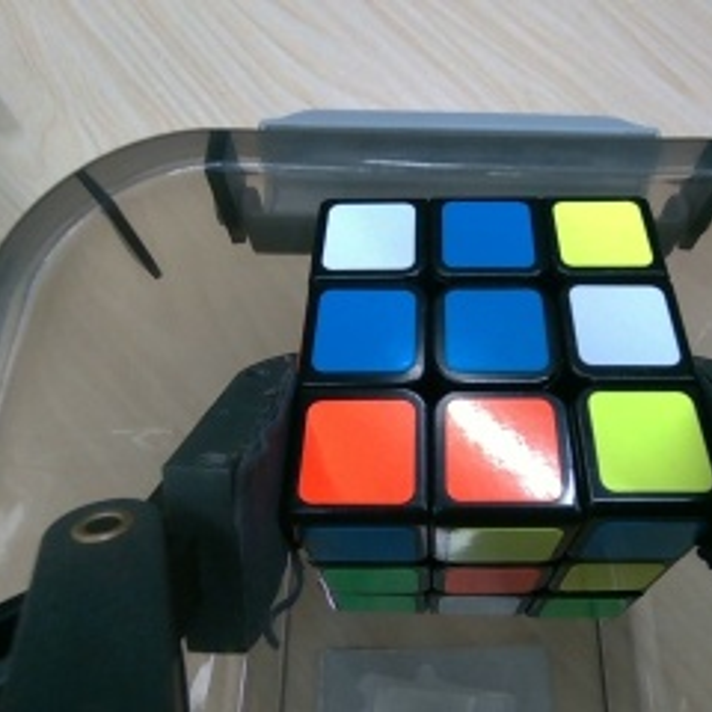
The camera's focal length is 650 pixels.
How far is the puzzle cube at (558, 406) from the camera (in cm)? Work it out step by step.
True size ≈ 5.4 cm
Opposite edges: (297, 401), (700, 410)
Apparent size = √((700 - 297)² + (410 - 401)²) = 403 px
Depth = focal length × true size / apparent size = 650 × 5.4 / 403 = 8.7 cm
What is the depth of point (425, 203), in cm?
10.9
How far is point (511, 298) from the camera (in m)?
0.096
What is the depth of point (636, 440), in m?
0.084
